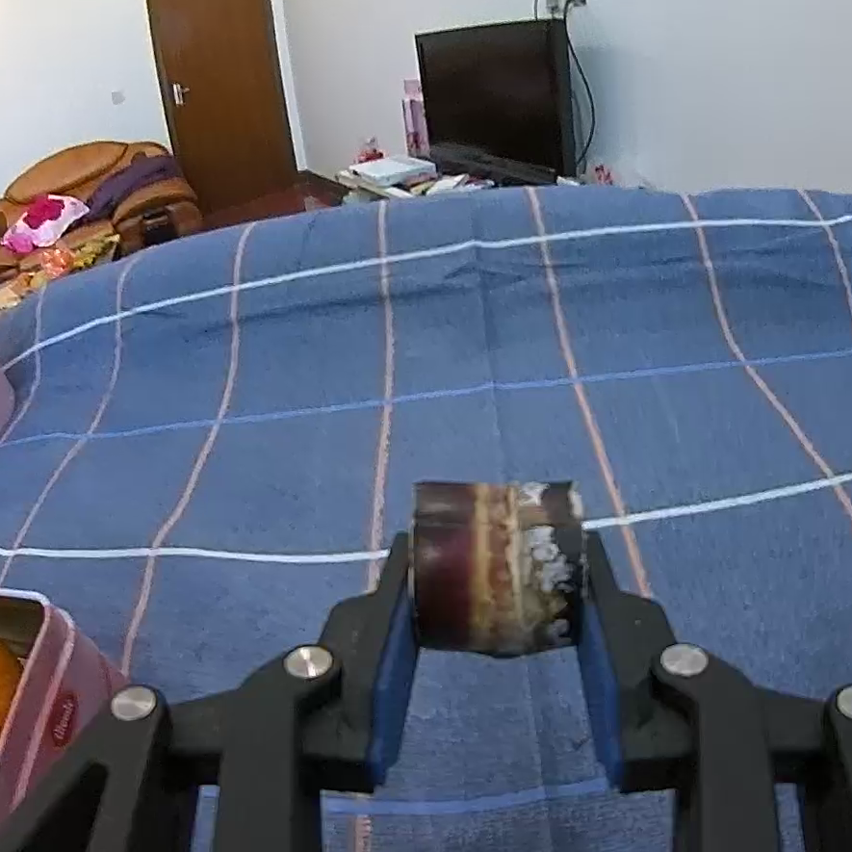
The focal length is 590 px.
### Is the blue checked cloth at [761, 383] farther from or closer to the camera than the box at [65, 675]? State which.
Farther.

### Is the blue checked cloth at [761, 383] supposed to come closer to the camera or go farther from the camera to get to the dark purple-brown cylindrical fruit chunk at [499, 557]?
Closer.

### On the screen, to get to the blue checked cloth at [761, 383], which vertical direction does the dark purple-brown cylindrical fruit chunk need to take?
Up.

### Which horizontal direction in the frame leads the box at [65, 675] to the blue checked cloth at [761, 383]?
Right.

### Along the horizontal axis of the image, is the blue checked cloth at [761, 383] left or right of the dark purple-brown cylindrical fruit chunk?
Right.

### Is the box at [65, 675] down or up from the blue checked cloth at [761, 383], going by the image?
Down.

